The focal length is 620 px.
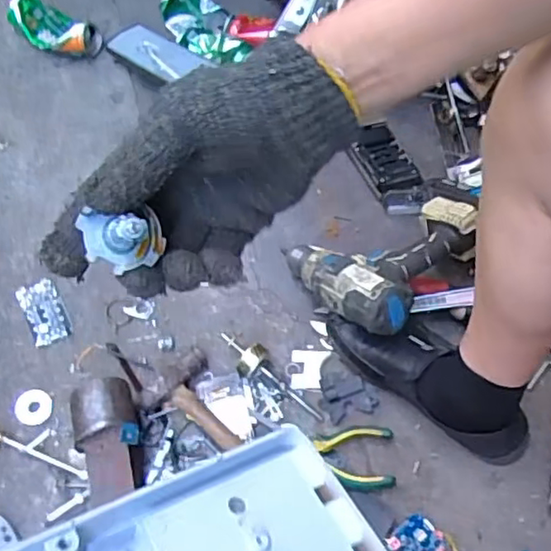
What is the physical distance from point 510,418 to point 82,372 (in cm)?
53.0

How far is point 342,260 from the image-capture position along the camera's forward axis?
0.76 meters

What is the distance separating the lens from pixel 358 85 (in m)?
0.32

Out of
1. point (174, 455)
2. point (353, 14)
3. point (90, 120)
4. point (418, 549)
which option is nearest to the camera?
point (353, 14)

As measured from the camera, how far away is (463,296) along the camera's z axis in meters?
0.79

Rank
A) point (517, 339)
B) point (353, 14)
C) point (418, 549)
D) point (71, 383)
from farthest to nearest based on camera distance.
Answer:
point (71, 383)
point (418, 549)
point (517, 339)
point (353, 14)

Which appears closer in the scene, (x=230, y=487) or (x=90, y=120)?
(x=230, y=487)

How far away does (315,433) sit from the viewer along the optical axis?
767mm

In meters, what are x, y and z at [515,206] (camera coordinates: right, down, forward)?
(0.166, -0.048, 0.432)

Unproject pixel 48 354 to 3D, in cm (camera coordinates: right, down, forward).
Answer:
(-30.8, 10.7, 83.6)

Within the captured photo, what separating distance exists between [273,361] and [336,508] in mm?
582

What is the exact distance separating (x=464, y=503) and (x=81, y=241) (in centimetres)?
56.0

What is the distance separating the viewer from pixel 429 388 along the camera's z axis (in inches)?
26.98

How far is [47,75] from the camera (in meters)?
1.07

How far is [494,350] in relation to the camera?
57.9 centimetres

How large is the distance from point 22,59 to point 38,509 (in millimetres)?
759

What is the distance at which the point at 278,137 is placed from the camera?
0.31 m

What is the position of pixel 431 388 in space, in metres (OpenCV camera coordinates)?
(0.170, 0.123, 0.685)

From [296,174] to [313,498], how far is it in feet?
0.54

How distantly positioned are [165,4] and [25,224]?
0.53 meters

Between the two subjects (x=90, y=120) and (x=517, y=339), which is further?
(x=90, y=120)

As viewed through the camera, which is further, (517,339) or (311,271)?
(311,271)

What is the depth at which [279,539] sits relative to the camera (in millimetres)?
219
